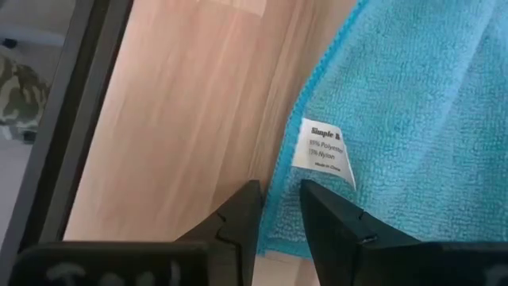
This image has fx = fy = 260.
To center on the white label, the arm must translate right.
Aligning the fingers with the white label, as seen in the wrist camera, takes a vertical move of two centimetres up.
